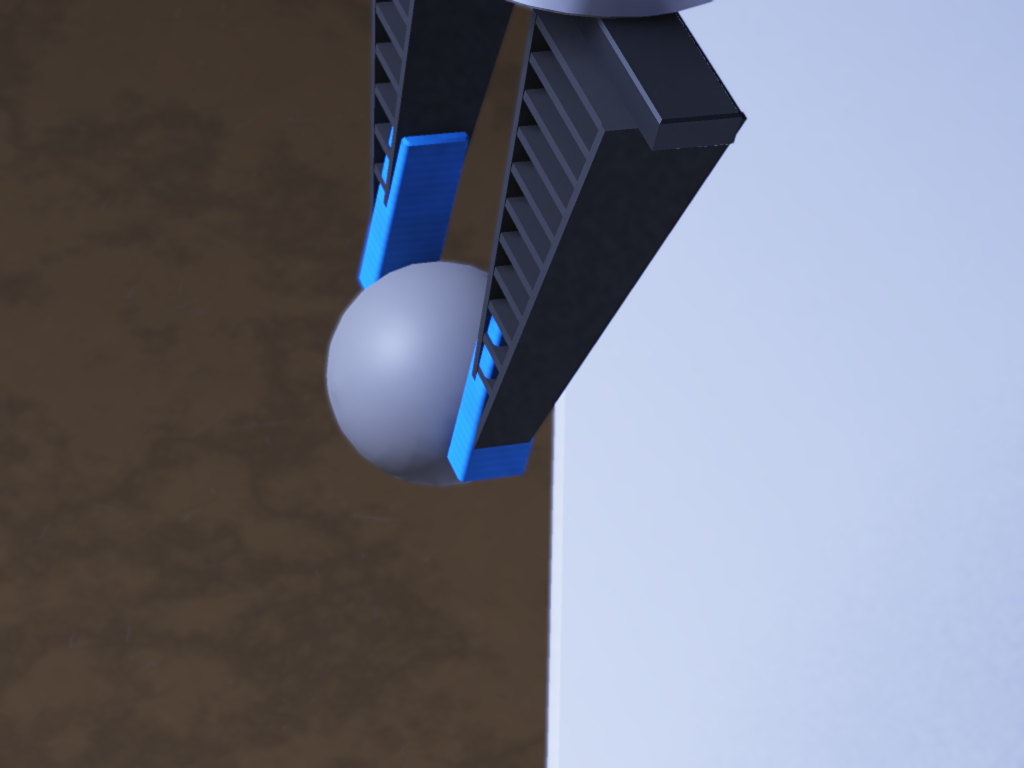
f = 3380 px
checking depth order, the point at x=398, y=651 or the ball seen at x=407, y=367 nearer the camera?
The ball seen at x=407, y=367.

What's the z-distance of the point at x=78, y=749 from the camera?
Approx. 1.69 m.

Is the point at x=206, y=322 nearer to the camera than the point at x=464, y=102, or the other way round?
The point at x=464, y=102.

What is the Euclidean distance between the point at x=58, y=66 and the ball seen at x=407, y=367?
Approx. 1.57 m.

